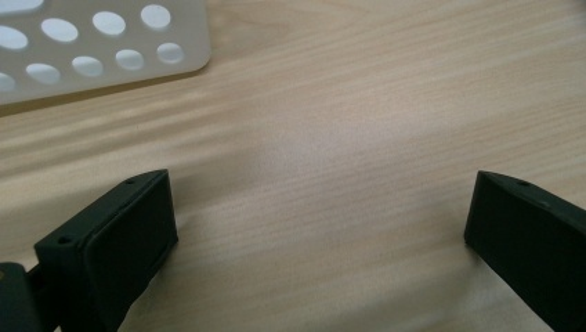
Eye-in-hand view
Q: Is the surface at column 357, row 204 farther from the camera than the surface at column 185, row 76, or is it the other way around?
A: I think the surface at column 185, row 76.
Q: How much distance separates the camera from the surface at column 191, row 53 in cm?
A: I'd say 12.2 cm.
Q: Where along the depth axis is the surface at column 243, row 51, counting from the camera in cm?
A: Close to 13.5 cm.
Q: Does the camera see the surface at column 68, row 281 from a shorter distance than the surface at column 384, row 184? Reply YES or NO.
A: YES
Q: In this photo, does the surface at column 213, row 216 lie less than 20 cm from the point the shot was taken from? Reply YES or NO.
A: YES
